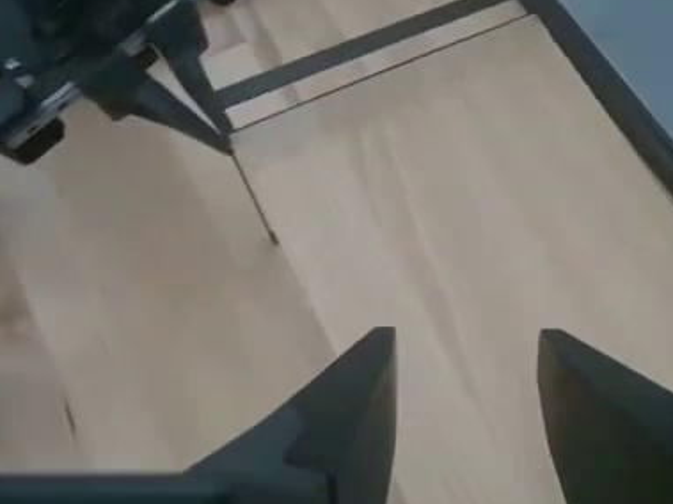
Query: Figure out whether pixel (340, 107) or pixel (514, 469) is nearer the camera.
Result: pixel (514, 469)
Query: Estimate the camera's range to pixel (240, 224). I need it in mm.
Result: around 462 millimetres
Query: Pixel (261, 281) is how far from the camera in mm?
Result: around 444 millimetres
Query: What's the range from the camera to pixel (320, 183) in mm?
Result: around 470 millimetres
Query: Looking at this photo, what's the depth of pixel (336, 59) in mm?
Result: around 509 millimetres
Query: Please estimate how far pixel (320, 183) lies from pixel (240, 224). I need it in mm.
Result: around 70 millimetres
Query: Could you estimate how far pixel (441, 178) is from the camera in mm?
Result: around 466 millimetres
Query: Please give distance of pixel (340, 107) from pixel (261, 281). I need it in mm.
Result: around 162 millimetres
